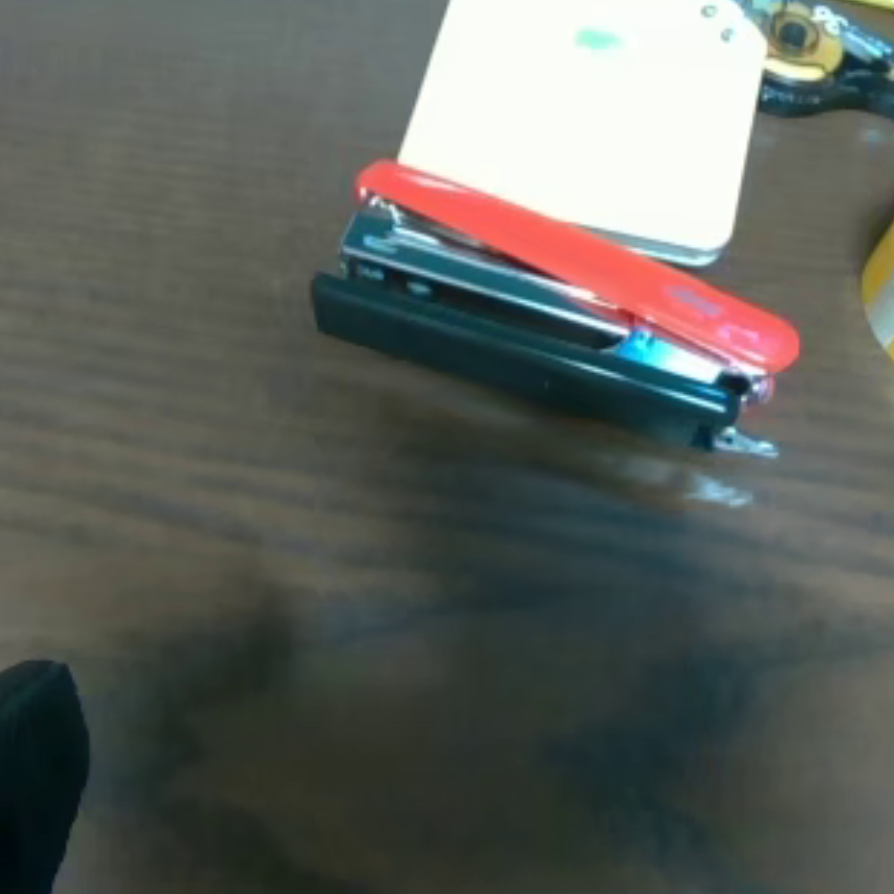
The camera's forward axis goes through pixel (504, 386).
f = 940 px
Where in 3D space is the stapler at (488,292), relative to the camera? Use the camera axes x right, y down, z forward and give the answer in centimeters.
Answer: (-0.4, -1.9, 19.7)
